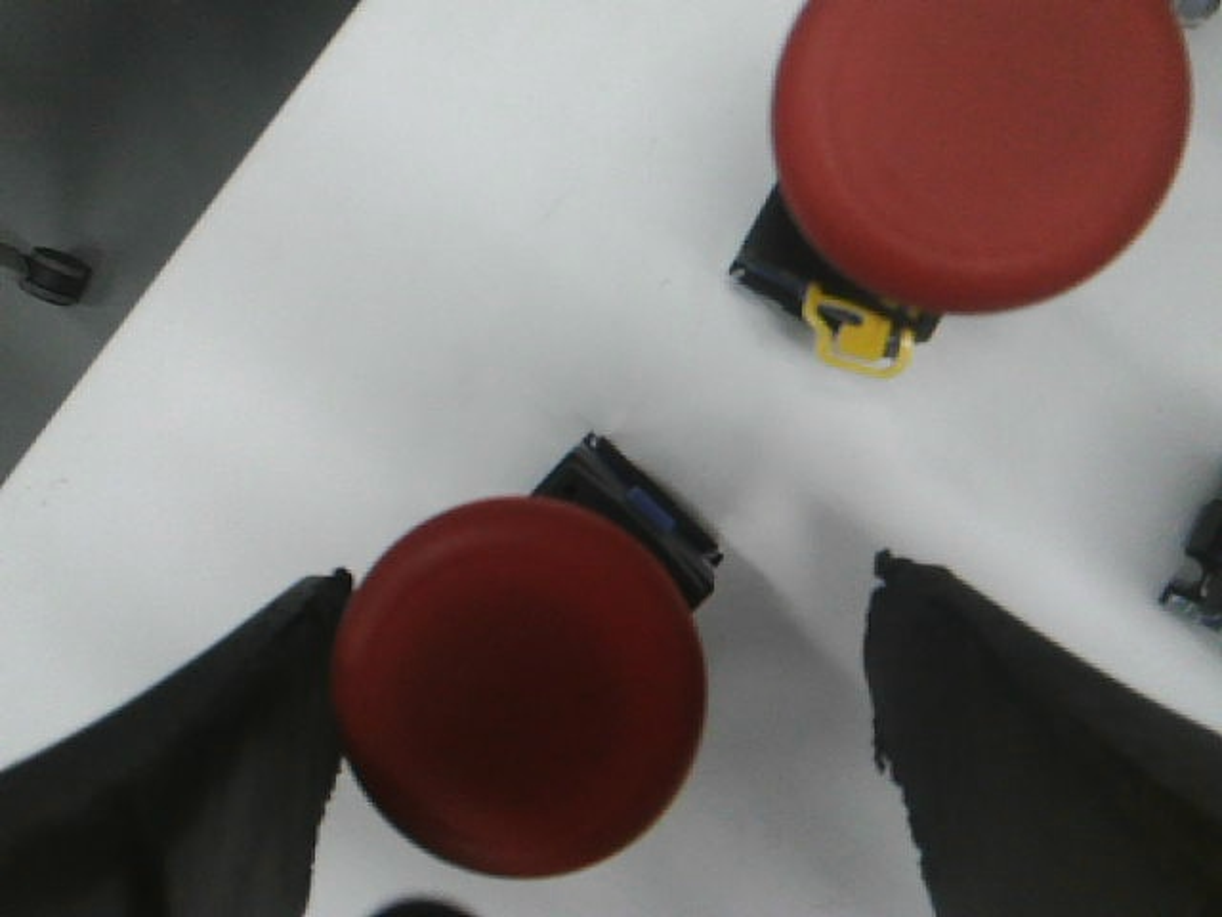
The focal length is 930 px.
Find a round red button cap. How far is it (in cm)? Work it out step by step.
Position in the image: (978, 148)
Edge pixels: (776, 155), (1179, 155)
Apparent span = 1179 - 776 = 403 px
True span: about 3.7 cm
Depth = focal length * true span / apparent span = 930 * 3.7 / 403 = 8.5 cm
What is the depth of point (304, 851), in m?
0.102
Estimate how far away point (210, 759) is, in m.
0.079
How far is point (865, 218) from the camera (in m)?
0.088
